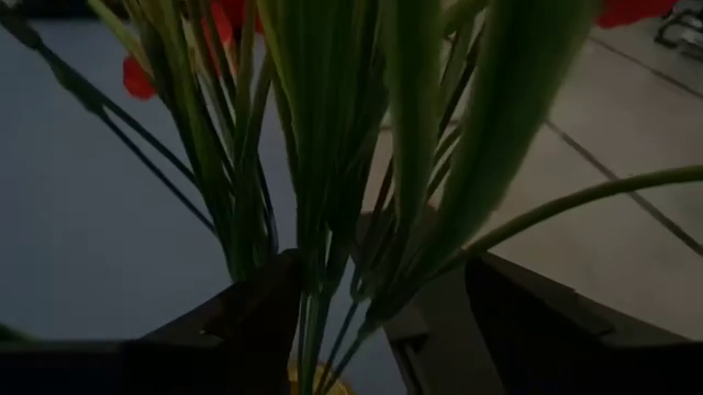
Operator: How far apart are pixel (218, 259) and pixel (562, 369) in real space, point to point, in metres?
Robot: Looks like 0.304 metres.
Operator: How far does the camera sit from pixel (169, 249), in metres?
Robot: 0.318 metres from the camera.
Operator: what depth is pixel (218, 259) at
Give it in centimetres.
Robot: The depth is 32.1 centimetres.
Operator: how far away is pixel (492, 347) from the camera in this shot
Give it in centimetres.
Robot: Pixel (492, 347) sits about 8.8 centimetres away.
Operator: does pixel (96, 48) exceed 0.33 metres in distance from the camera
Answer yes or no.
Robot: Yes.
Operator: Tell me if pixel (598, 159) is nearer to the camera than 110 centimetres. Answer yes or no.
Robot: No.
